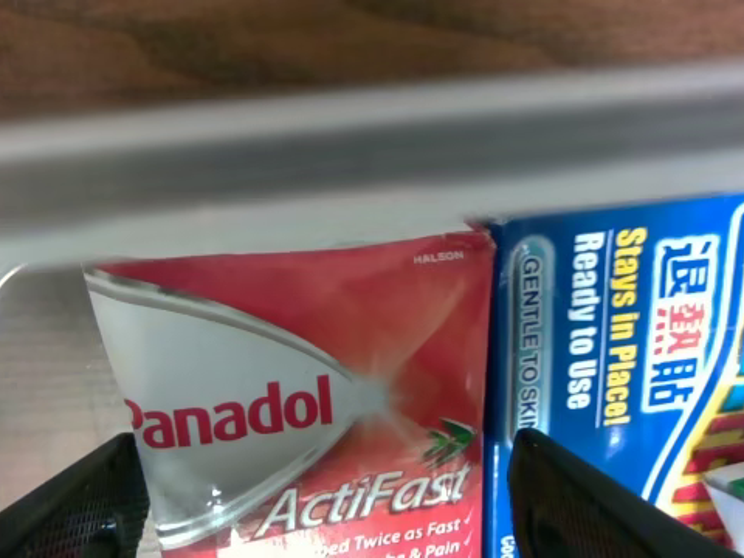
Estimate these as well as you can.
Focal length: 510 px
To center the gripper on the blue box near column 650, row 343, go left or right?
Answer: Looks like right.
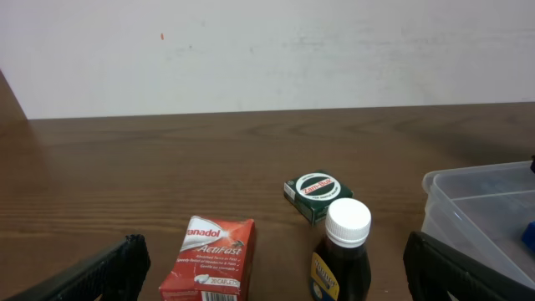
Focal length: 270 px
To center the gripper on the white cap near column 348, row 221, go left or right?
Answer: Looks like right.
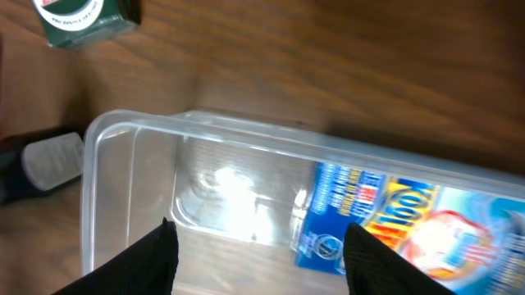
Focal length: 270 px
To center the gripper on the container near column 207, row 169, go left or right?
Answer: Looks like left.
